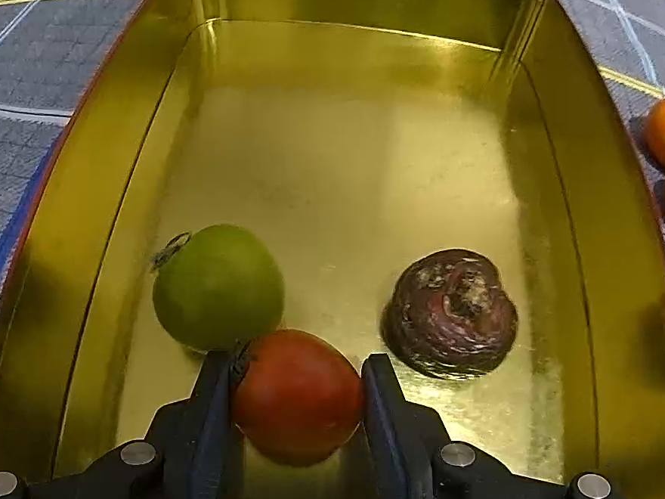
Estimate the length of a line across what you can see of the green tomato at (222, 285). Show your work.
Real span ≈ 3.4 cm
Opposite edges: (155, 315), (276, 262)
Span in pixels = √((276 − 155)² + (315 − 262)²) = 132 px
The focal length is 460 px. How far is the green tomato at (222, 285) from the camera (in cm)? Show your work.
Distance from the camera = focal length × real span ÷ span in pixels = 460 × 3.4 ÷ 132 = 11.8 cm
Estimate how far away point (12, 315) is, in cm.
9.9
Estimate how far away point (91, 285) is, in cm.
14.6
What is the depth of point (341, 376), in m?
0.106
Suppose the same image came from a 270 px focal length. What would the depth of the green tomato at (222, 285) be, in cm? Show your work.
Distance from the camera = focal length × real span ÷ span in pixels = 270 × 3.4 ÷ 132 = 7.0 cm
